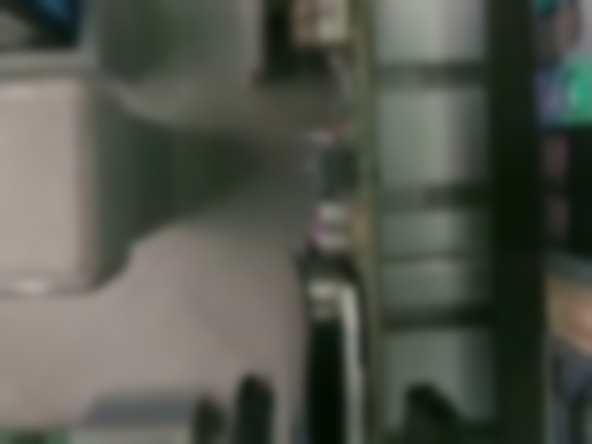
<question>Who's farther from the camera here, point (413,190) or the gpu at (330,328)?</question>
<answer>point (413,190)</answer>
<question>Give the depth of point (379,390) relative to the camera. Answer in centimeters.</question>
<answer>about 17.4 cm</answer>
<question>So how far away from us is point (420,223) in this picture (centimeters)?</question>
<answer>about 24.3 cm</answer>
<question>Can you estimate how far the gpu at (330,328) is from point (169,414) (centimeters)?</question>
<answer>about 8.8 cm</answer>
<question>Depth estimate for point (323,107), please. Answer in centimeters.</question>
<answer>about 23.5 cm</answer>
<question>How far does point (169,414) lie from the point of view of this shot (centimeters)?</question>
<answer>about 22.9 cm</answer>
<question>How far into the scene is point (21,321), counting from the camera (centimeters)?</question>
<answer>about 23.9 cm</answer>
